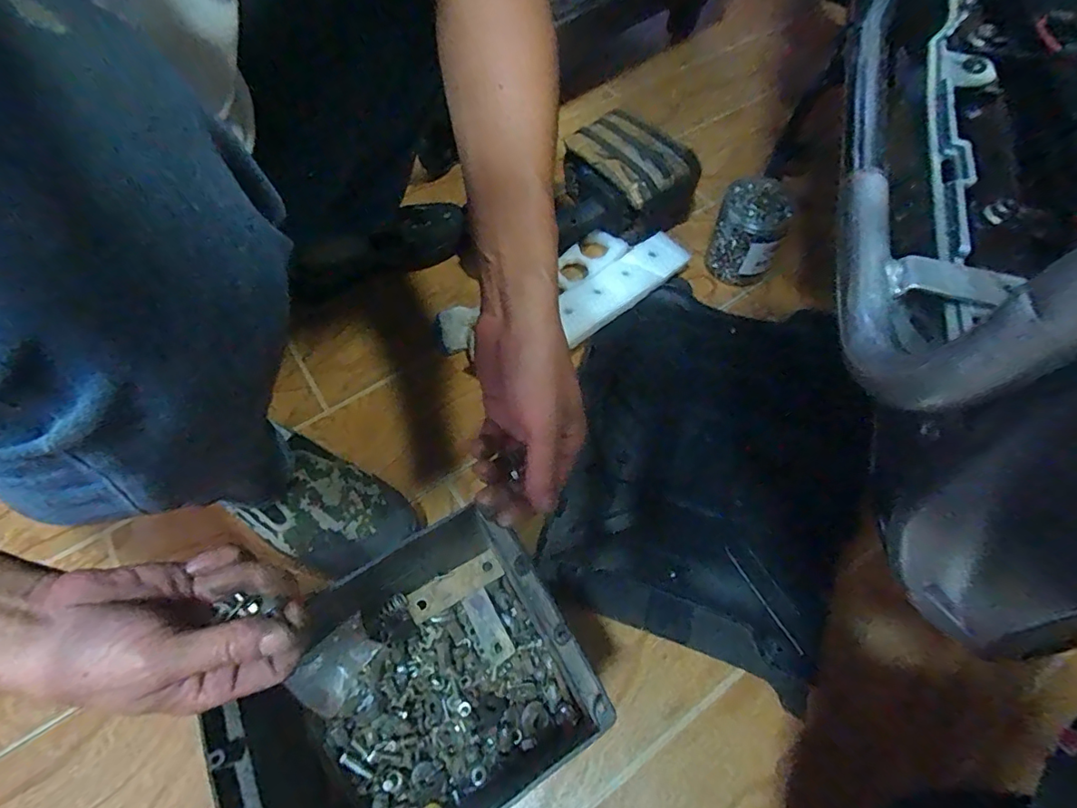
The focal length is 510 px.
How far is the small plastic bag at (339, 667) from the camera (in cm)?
39.2
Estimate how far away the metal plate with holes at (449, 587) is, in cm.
43.1
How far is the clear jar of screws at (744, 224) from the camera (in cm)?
63.3
